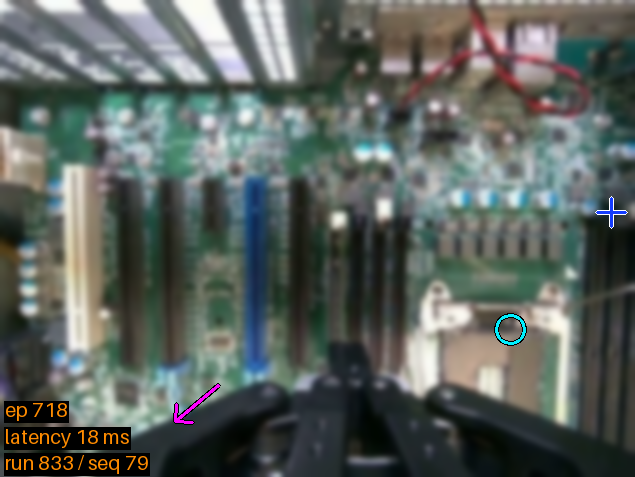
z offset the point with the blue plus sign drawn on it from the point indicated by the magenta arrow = 10 cm.
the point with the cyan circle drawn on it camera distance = 19 cm.
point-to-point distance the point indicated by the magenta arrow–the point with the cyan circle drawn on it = 16 cm.
